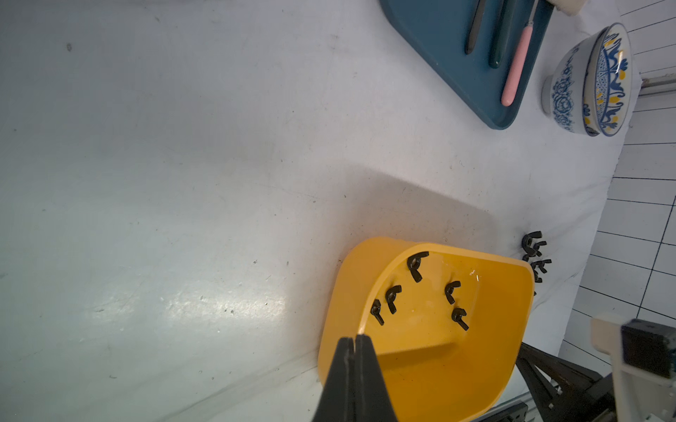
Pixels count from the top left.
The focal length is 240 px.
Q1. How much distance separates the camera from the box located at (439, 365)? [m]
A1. About 0.285 metres.

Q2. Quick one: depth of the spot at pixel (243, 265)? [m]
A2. About 0.172 metres.

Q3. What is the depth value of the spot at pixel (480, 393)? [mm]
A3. About 262 millimetres.

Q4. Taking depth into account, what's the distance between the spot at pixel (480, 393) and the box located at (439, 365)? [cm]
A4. About 4.6 centimetres.

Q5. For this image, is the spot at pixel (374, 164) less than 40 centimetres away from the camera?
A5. Yes.

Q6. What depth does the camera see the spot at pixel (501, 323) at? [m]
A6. About 0.284 metres.

